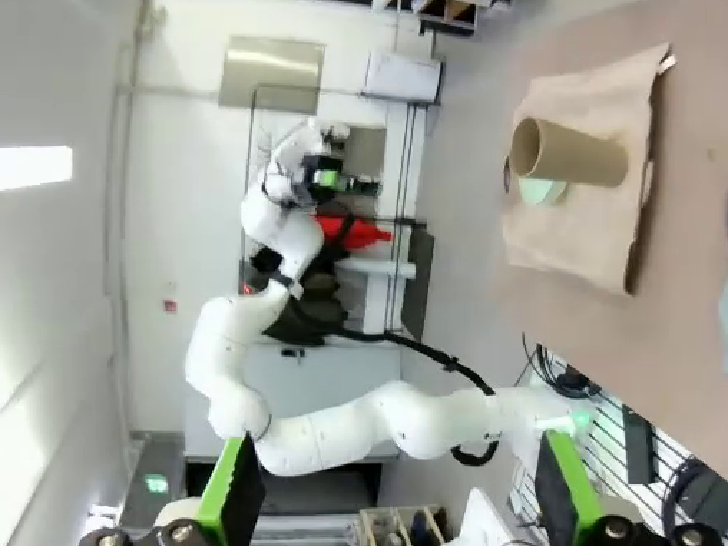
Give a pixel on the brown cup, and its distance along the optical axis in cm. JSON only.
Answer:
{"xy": [568, 152], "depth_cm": 64.8}

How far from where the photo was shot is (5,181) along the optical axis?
2.017 meters

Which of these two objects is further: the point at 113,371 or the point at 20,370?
the point at 113,371

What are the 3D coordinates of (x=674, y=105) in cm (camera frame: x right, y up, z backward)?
(40.8, 23.2, -58.4)

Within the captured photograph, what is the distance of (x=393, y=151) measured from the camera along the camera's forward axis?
14.661 feet

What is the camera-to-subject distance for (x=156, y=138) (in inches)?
161.71

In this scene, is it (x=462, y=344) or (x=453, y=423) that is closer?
(x=453, y=423)

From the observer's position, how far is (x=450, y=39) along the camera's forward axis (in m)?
3.973

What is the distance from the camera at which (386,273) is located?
450.8 cm

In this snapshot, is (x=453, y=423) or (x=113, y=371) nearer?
(x=453, y=423)

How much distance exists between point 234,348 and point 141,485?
3.854 meters

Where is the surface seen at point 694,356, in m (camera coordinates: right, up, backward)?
(0.399, -0.094, -0.535)

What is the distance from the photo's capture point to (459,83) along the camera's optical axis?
12.283 feet

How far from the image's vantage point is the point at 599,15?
0.743m

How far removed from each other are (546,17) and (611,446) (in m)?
2.453

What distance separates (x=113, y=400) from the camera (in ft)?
13.385

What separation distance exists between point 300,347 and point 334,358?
335 mm

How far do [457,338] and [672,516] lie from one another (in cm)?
283.5
